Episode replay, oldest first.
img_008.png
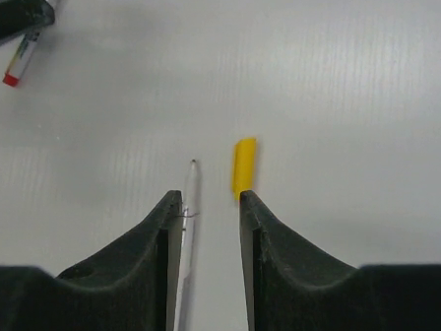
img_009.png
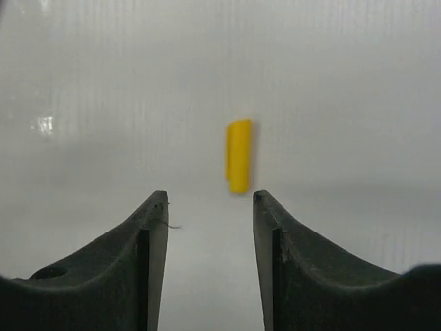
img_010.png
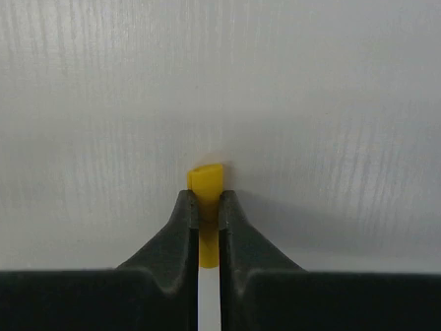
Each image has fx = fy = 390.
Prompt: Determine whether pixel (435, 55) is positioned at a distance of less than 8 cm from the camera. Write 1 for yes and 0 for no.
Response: 0

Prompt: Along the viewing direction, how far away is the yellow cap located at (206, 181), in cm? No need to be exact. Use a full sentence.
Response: The distance from the camera to the yellow cap located at (206, 181) is 14 cm.

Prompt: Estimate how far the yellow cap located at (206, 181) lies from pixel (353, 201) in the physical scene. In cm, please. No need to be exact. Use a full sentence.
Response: The distance separating pixel (353, 201) and the yellow cap located at (206, 181) is roughly 6 cm.

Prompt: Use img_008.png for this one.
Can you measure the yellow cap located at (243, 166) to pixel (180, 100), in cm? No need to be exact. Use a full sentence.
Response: The vector from the yellow cap located at (243, 166) to pixel (180, 100) has a length of 7 cm.

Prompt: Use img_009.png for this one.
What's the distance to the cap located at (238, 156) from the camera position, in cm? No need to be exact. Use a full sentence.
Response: The image puts the cap located at (238, 156) at a depth of 22 cm.

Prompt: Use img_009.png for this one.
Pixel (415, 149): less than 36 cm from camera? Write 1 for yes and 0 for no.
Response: 1

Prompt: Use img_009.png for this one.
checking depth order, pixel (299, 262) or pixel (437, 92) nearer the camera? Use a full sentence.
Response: Looking at pixel (299, 262) and pixel (437, 92), the camera sits closer to pixel (299, 262).

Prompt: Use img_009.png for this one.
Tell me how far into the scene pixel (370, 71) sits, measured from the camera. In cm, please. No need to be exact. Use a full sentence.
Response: From where the picture was taken, pixel (370, 71) is about 21 cm away.

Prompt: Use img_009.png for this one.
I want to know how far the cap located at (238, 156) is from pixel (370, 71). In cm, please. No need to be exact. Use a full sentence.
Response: The distance from the cap located at (238, 156) to pixel (370, 71) is 9 cm.

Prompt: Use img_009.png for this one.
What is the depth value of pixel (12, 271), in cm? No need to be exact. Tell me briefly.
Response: The camera sees pixel (12, 271) at a depth of 26 cm.

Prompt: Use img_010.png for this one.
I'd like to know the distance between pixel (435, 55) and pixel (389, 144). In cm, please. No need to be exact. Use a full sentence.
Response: The direct distance between pixel (435, 55) and pixel (389, 144) works out to 3 cm.

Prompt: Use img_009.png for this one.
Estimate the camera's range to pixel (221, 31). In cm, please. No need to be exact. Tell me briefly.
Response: The range from the camera to pixel (221, 31) is 22 cm.

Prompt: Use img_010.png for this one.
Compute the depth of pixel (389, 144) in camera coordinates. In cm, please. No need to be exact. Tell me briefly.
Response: From the lens, pixel (389, 144) is about 14 cm away.

